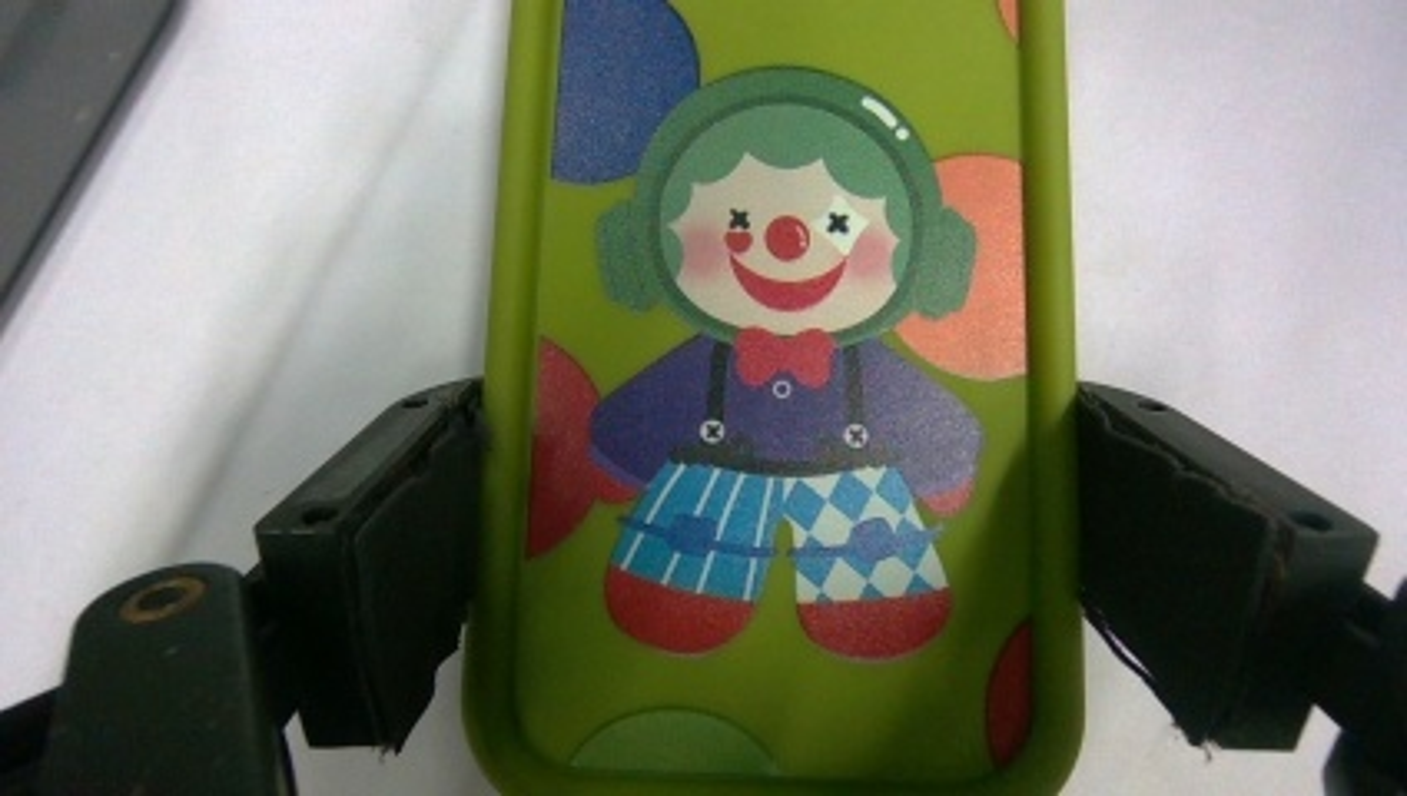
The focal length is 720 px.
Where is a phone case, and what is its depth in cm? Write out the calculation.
Position in the image: (774, 621)
Endpoints: (486, 398), (1070, 398)
Apparent size = 1070 - 486 = 584 px
True size ≈ 6.6 cm
Distance = focal length * true size / apparent size = 720 * 6.6 / 584 = 8.1 cm
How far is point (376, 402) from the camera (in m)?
0.10
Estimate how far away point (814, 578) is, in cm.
8.0
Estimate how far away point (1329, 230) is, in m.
0.10
